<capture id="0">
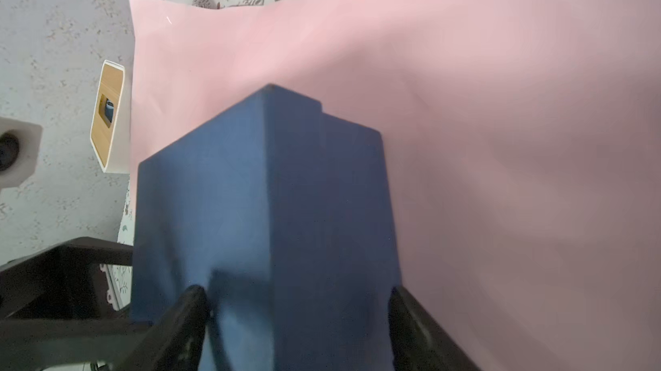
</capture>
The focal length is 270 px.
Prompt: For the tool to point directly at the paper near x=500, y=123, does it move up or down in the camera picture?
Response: Up.

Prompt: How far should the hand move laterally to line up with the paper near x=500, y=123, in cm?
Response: Right: 7.8 cm.

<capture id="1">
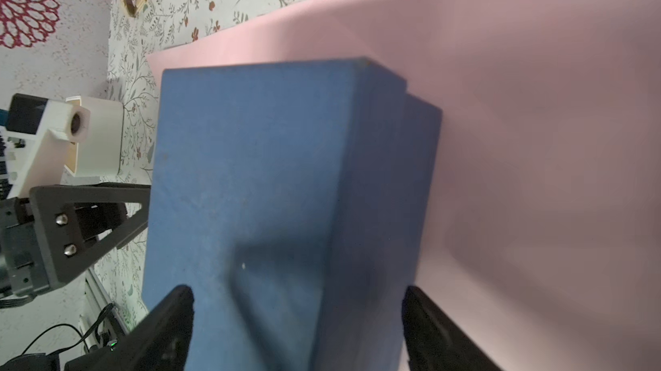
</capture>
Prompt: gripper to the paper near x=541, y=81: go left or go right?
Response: Right.

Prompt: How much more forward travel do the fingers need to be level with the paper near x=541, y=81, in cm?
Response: 3.7 cm.

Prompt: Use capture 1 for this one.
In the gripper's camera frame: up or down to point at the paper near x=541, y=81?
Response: Up.

